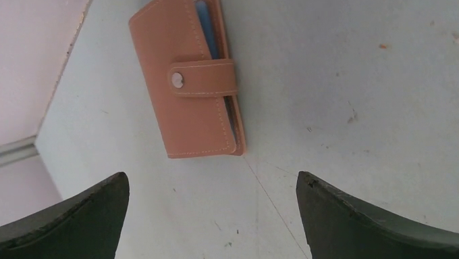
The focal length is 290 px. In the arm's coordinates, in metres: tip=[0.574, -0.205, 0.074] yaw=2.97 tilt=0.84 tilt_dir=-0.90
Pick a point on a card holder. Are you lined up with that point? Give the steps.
Card holder: pixel (189, 79)
Where the gripper would land, going straight down: (262, 148)
Error right in the image ≈ -0.038 m
Error up in the image ≈ 0.043 m
Image right, in the arm's axes = (cos(yaw), sin(yaw)) = (cos(2.97), sin(2.97)) = (-0.985, 0.171)
Image up, in the arm's axes = (-sin(yaw), cos(yaw)) = (-0.171, -0.985)
Move = error right × image right + error up × image up = -0.038 × (-0.985, 0.171) + 0.043 × (-0.171, -0.985) = (0.030, -0.049) m
Target = tip + move = (0.574, -0.205) + (0.030, -0.049) = (0.604, -0.254) m
Length of the move = √(0.030² + (-0.049)²) = 0.057 m
Lined up (within 0.02 m)? 0.057 ≥ 0.02, so no
